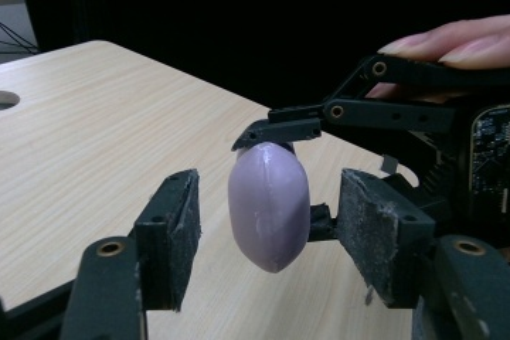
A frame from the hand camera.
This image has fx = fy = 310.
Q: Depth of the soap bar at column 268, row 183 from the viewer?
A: Depth: 10.7 centimeters.
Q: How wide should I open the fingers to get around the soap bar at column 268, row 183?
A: Just about 3.1 centimeters.
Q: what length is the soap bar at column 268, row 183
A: 4.9 centimeters.
